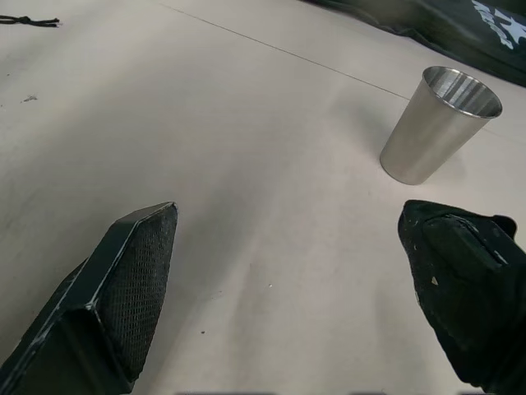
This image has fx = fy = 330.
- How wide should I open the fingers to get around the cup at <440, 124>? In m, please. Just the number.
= 0.054
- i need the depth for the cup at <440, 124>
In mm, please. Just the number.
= 235
